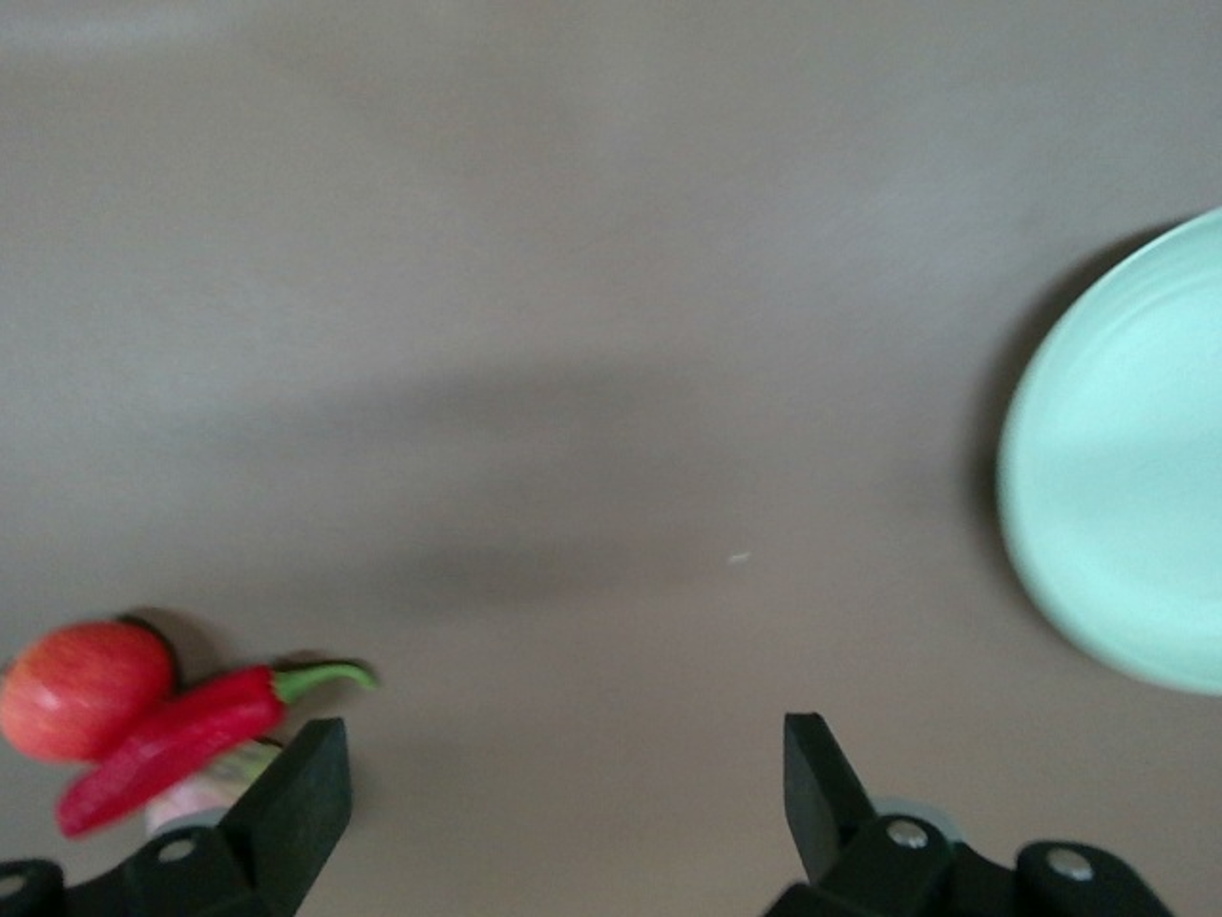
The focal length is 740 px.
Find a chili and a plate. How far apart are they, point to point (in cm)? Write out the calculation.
Chili: at (231, 707), depth ≈ 39.0 cm
Plate: at (1110, 469), depth ≈ 34.9 cm
Difference across the image ≈ 45.8 cm
Depth difference = 39.0 − 34.9 = 4.1 cm
Total distance = √(difference across the image² + depth difference²) = √(45.8² + 4.1²) = 46.0 cm
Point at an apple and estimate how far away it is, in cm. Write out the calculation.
Location: (79, 688)
Opposite edges: (37, 641), (125, 732)
Apparent size = √((125 − 37)² + (732 − 641)²) = 127 px
Real size ≈ 6.5 cm
Depth = focal length × real size / apparent size = 740 × 6.5 / 127 = 37.9 cm
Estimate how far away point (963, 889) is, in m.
0.098
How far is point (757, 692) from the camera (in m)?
0.399
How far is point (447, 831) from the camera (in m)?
0.438
